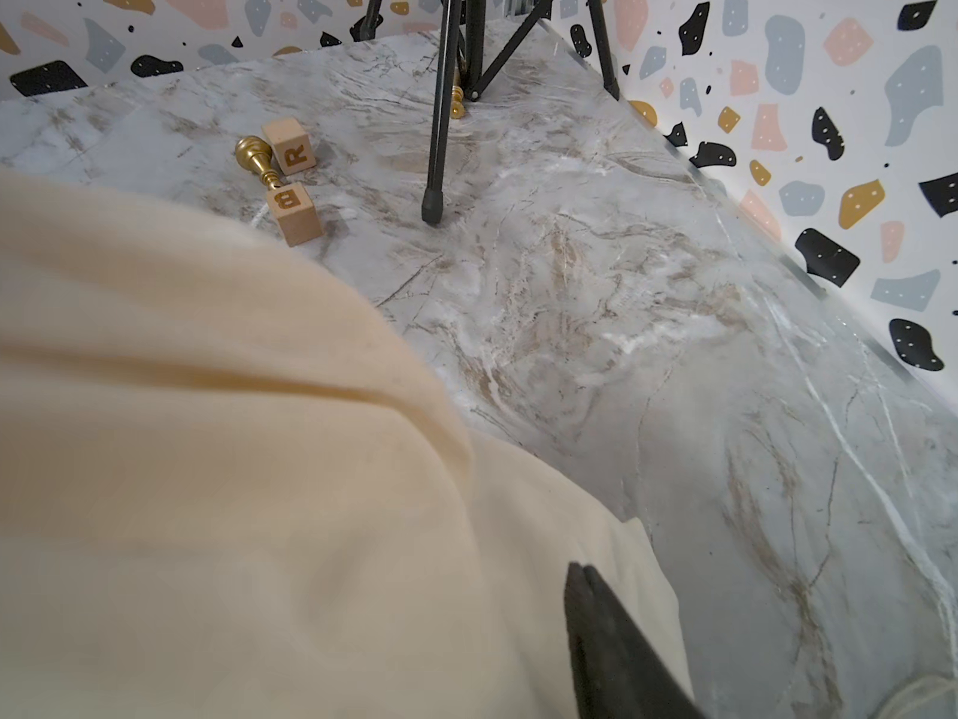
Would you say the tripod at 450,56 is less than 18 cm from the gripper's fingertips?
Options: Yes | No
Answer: No
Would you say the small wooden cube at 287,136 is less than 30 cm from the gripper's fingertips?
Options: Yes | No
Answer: No
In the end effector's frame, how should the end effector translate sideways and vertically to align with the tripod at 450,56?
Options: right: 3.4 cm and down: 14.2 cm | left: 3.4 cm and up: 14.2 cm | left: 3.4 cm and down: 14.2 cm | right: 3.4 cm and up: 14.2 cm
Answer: left: 3.4 cm and up: 14.2 cm
